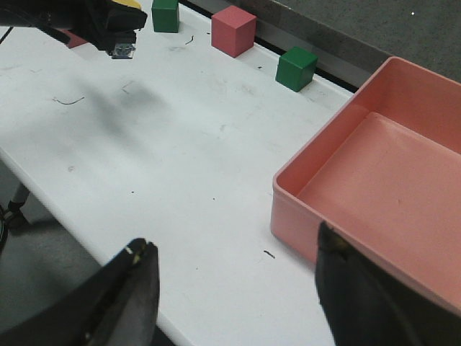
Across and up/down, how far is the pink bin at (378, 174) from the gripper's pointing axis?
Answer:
right: 0.207 m / down: 0.120 m
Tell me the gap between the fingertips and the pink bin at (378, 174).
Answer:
0.442 m
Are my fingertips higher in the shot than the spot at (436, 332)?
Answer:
yes
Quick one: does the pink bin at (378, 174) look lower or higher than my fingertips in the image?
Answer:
higher
